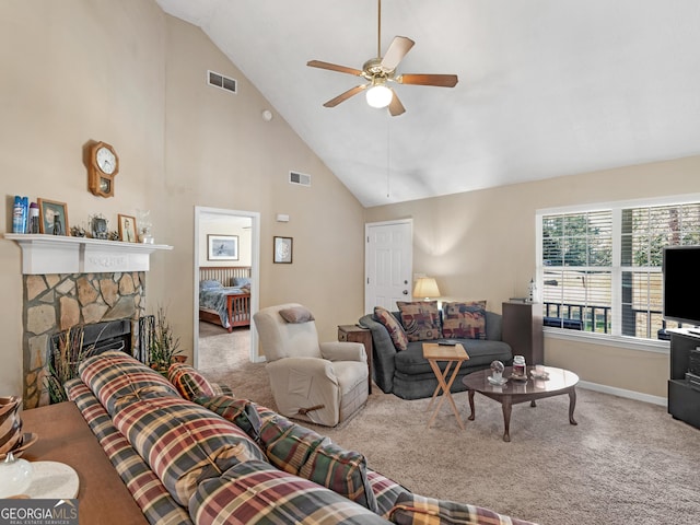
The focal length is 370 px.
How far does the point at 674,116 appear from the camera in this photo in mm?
3152

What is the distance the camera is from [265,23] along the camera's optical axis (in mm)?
4094

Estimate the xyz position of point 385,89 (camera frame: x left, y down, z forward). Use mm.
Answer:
(-255, -1245, 2688)

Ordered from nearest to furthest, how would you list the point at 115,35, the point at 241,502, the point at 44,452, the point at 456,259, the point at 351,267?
1. the point at 241,502
2. the point at 44,452
3. the point at 115,35
4. the point at 456,259
5. the point at 351,267

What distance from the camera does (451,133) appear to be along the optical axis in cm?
435

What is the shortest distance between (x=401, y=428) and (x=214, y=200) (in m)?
3.49

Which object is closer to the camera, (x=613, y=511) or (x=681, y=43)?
(x=613, y=511)

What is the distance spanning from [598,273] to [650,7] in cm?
254

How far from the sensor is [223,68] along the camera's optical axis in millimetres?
4828

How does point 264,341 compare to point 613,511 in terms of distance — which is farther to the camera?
point 264,341

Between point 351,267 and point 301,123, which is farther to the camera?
point 351,267

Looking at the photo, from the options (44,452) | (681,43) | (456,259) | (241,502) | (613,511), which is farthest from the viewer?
(456,259)

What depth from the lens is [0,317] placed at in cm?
236

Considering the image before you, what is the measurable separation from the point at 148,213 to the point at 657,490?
4622 millimetres

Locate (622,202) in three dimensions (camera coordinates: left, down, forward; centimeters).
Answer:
(-280, -61, 384)

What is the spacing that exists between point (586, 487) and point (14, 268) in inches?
152

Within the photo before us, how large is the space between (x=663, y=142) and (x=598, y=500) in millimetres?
3118

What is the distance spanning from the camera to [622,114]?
3.31 meters

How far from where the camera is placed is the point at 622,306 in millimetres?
3953

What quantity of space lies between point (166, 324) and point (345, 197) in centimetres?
338

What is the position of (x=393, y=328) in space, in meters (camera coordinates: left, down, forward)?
(-0.46, 0.71, 3.99)

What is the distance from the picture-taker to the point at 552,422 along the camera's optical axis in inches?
125

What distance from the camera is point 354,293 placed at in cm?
650
